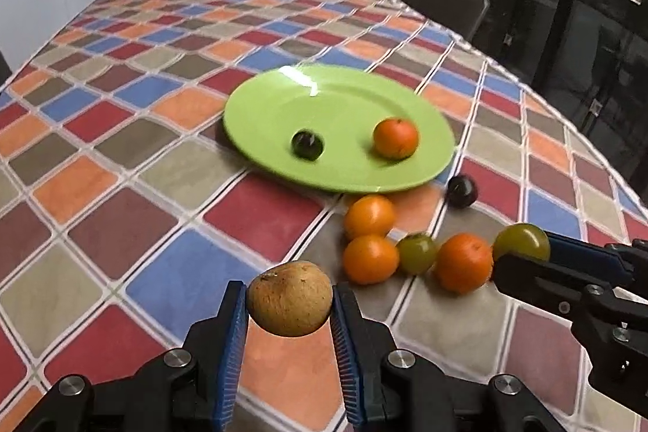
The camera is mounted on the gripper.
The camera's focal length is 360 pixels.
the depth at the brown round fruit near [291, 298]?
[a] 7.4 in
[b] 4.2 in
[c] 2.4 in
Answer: b
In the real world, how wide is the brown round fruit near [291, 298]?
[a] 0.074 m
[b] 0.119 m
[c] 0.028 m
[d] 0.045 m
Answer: c
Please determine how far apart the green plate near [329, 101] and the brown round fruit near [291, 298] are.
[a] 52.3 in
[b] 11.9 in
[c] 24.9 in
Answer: b
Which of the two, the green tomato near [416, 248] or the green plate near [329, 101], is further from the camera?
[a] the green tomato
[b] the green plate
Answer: b
